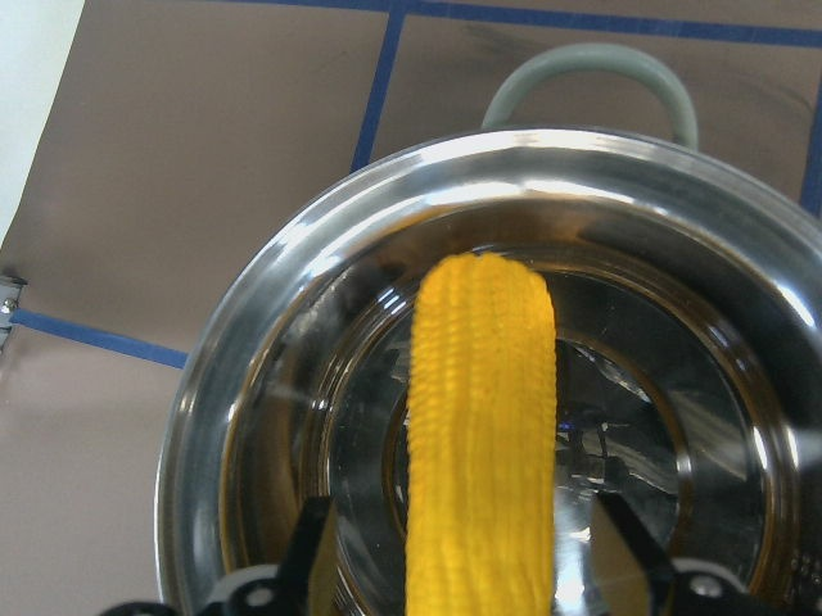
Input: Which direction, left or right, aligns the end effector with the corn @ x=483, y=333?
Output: Right
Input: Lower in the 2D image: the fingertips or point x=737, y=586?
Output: Point x=737, y=586
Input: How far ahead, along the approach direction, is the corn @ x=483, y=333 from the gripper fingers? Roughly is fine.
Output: 0.06 metres
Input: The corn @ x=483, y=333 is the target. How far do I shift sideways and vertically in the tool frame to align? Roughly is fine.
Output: Right by 0.01 metres, up by 0.04 metres
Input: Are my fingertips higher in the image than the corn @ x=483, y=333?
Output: No
